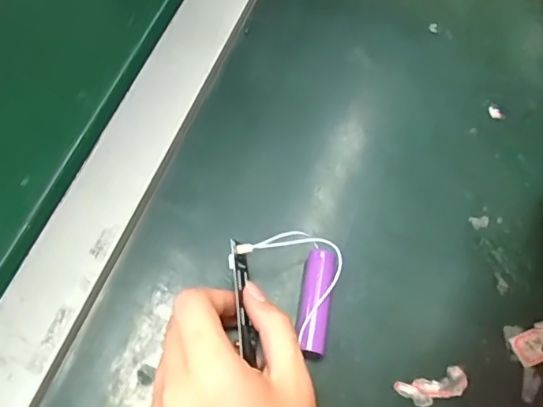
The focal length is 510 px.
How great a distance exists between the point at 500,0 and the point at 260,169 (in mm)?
272

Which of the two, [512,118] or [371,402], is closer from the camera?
[371,402]

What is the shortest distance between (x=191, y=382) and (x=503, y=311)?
0.711ft

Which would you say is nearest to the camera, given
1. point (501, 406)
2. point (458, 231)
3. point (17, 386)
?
point (17, 386)

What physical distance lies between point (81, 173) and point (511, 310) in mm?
305

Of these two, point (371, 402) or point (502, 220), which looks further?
point (502, 220)

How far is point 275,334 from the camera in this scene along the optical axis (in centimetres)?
28.3

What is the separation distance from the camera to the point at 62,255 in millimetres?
326

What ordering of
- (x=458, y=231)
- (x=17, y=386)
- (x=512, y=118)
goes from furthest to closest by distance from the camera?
1. (x=512, y=118)
2. (x=458, y=231)
3. (x=17, y=386)

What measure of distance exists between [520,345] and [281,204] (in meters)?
0.180

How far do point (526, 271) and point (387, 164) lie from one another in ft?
0.386

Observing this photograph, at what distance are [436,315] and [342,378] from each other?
0.075 m

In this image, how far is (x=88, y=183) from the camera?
1.153 feet

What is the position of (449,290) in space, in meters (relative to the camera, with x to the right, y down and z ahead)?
(0.117, 0.058, 0.347)

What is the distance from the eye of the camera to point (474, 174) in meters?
0.386

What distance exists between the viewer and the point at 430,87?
420mm

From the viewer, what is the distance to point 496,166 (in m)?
0.393

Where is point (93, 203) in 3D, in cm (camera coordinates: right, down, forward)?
(-12.2, 0.0, 34.6)

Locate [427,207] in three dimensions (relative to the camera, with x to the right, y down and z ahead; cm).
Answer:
(11.0, 0.2, 37.0)

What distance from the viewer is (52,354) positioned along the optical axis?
303 millimetres

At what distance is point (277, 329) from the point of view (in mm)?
285

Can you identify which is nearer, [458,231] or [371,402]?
[371,402]

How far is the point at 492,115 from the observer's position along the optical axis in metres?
0.411
